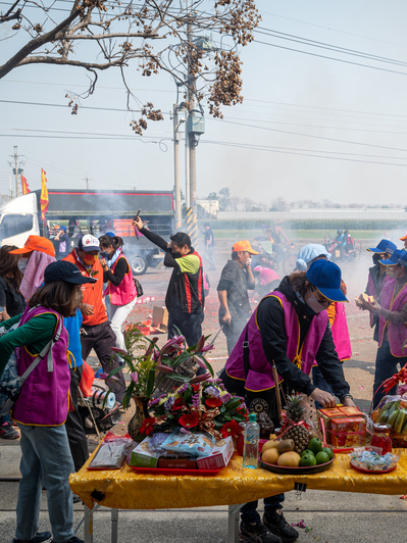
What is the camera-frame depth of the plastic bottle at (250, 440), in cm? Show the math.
Edge pixels: (252, 413), (249, 468)
Actual size across the view ≈ 29.6 cm
Size in pixels = √((252 − 249)² + (468 − 413)²) = 55 px
Focal length ≈ 560 px
Distance = focal length × actual size / size in pixels = 560 × 29.6 / 55 = 301.4 cm
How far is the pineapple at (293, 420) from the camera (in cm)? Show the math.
Edge pixels: (288, 395), (299, 453)
Actual size across the view ≈ 32.6 cm
Size in pixels = √((299 − 288)² + (453 − 395)²) = 59 px
Distance = focal length × actual size / size in pixels = 560 × 32.6 / 59 = 309.4 cm
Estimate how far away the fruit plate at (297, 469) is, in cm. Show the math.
Edge pixels: (261, 467), (332, 465)
Actual size across the view ≈ 36.5 cm
Size in pixels = √((332 − 261)² + (467 − 465)²) = 71 px
Distance = focal length × actual size / size in pixels = 560 × 36.5 / 71 = 287.9 cm
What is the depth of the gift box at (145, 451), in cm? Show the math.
Edge pixels: (130, 454), (160, 454)
Actual size across the view ≈ 15.3 cm
Size in pixels = 160 − 130 = 30 px
Distance = focal length × actual size / size in pixels = 560 × 15.3 / 30 = 285.6 cm
